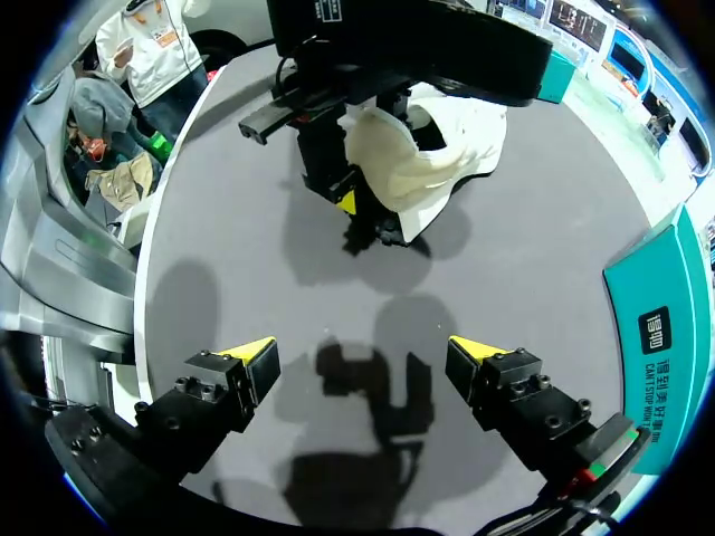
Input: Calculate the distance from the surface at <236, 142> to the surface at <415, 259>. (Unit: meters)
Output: about 0.332 m
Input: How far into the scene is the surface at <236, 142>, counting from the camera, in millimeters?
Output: about 314 mm
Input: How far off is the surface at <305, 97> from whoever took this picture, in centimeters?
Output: about 9.3 cm
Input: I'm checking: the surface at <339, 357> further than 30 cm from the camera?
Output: nope
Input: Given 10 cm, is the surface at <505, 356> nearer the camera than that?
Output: yep
